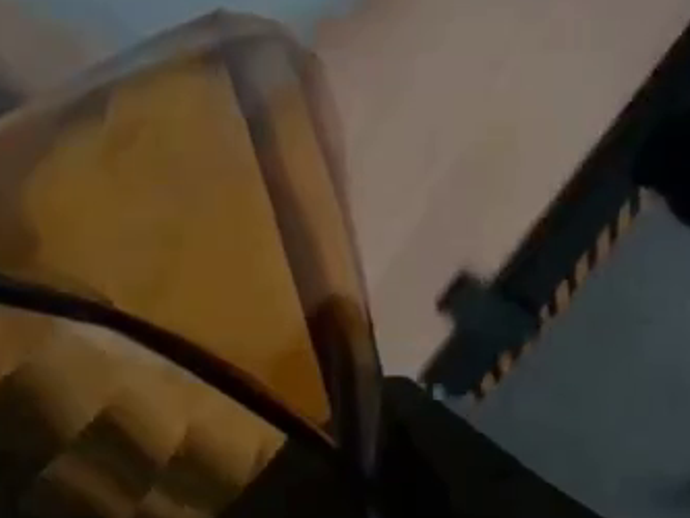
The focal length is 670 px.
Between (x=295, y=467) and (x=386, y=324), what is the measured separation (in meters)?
0.30

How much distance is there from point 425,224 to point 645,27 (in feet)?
0.43

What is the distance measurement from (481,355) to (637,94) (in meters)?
0.16

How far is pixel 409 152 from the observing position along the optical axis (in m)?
0.32

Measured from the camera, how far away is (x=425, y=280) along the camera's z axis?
1.177 ft

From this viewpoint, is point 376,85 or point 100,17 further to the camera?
point 376,85

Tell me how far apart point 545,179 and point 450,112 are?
2.50 inches

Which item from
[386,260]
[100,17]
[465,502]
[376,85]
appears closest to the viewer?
[465,502]

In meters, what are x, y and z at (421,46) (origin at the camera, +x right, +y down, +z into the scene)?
(0.033, -0.093, 0.300)

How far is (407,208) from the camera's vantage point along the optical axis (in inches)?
13.26

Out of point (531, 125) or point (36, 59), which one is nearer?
point (36, 59)

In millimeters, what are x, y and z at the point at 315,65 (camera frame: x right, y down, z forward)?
(-13, -84, 296)

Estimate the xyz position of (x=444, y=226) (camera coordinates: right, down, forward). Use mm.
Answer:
(50, -16, 345)

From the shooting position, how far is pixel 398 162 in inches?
12.77

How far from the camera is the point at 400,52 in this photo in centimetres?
30.0

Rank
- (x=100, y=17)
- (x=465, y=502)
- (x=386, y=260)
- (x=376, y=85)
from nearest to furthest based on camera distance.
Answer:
(x=465, y=502) < (x=100, y=17) < (x=376, y=85) < (x=386, y=260)

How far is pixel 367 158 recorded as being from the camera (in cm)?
32.0

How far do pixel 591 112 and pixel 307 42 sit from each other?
0.14 m

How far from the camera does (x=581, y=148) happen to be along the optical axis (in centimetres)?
33.7

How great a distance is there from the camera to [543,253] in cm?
36.2

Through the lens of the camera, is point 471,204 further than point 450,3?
Yes

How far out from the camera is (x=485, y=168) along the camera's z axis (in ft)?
1.09

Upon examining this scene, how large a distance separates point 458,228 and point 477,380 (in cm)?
10.0
